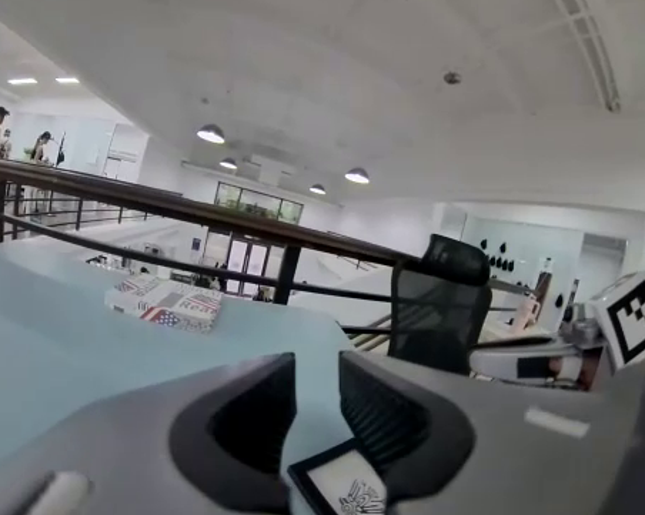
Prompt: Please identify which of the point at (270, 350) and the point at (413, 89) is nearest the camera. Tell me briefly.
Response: the point at (270, 350)

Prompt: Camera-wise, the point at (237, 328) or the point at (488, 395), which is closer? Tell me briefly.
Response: the point at (488, 395)

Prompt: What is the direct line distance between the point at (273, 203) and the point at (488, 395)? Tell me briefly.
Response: 664.7 cm

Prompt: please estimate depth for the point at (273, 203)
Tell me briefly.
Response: That's 629.3 cm.

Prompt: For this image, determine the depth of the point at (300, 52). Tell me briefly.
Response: It's 238.7 cm away.

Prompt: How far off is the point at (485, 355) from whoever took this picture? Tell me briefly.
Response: Roughly 16.6 cm.

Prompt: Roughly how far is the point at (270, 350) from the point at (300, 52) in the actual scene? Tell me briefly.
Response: Roughly 376.4 cm in a straight line.

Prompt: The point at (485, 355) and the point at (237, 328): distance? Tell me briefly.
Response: About 48.0 cm apart.

